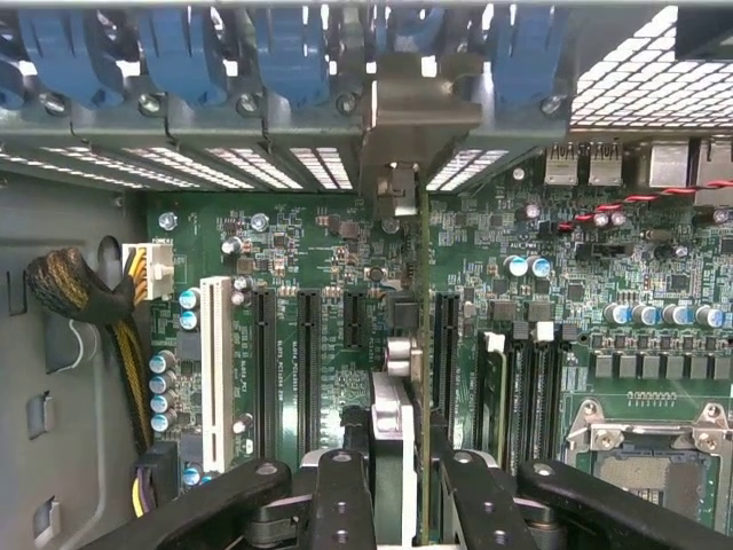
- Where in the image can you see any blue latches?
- (173,52)
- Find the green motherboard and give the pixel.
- (310,245)
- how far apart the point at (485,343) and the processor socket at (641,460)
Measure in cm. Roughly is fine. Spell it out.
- Nine centimetres.
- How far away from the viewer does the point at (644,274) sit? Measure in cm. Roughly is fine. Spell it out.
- Twenty centimetres.
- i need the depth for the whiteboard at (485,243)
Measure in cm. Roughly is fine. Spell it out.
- Not in frame.
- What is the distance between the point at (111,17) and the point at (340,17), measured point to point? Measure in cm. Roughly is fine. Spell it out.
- Four centimetres.
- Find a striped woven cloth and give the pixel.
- Not in the image.
